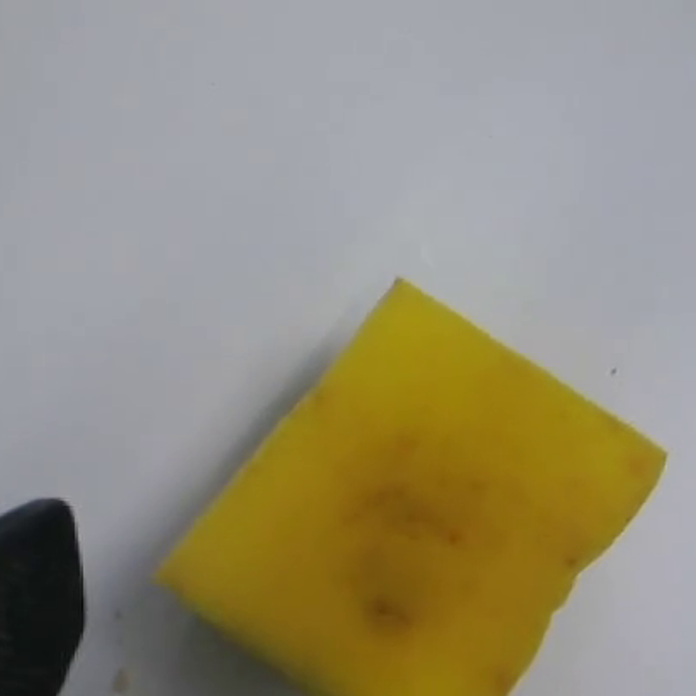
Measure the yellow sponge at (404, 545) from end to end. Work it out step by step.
True size: about 12.1 cm
Endpoints: (294, 681), (545, 372)
Size in the image = sqrt((545 - 294)^2 + (681 - 372)^2) = 398 px
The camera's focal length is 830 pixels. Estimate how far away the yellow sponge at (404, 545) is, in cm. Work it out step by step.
Distance from the camera = focal length * true size / size in the image = 830 * 12.1 / 398 = 25.2 cm
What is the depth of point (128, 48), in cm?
38.0
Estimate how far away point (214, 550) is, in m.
0.246
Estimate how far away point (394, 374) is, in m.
0.270
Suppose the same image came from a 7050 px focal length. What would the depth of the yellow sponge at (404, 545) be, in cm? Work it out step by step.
Distance from the camera = focal length * true size / size in the image = 7050 * 12.1 / 398 = 214.3 cm
